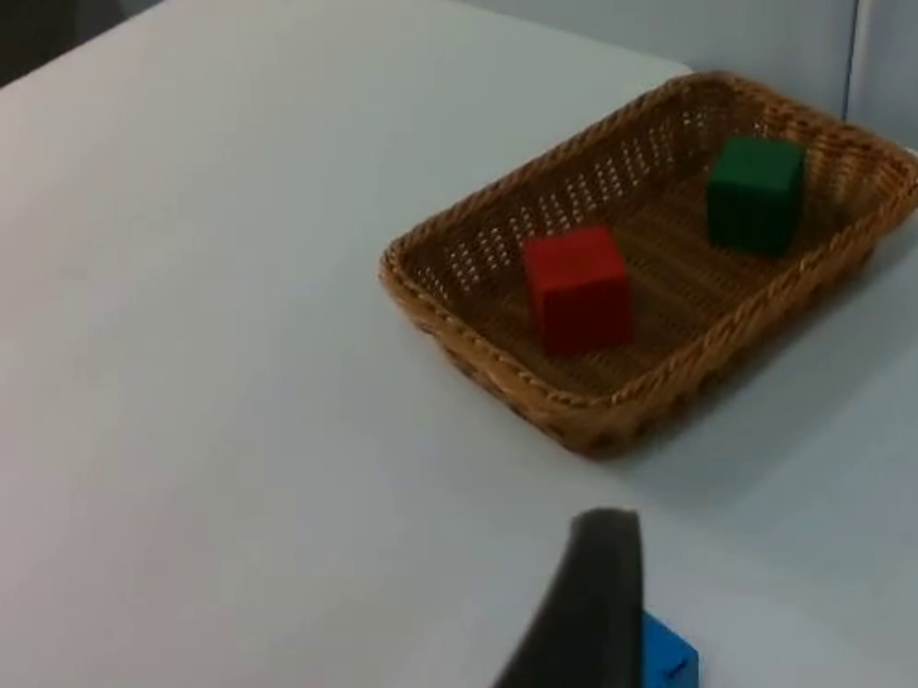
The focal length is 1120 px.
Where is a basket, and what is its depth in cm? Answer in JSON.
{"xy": [633, 176], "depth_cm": 73.0}
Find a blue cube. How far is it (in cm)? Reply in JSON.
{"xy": [670, 657], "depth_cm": 44.6}
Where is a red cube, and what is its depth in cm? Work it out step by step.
Location: (579, 283)
Edge pixels: (568, 233), (591, 349)
Size in the image = sqrt((591 - 568)**2 + (349 - 233)**2) = 118 px
True size ~ 6.6 cm
Distance = focal length * true size / size in the image = 1120 * 6.6 / 118 = 62.6 cm
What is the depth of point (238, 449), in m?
0.612
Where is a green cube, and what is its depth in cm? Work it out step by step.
Location: (756, 181)
Edge pixels: (753, 253), (758, 138)
Size in the image = sqrt((758 - 753)**2 + (253 - 138)**2) = 115 px
True size ~ 7.0 cm
Distance = focal length * true size / size in the image = 1120 * 7.0 / 115 = 68.2 cm
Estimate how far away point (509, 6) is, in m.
0.959
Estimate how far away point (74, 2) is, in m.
1.359
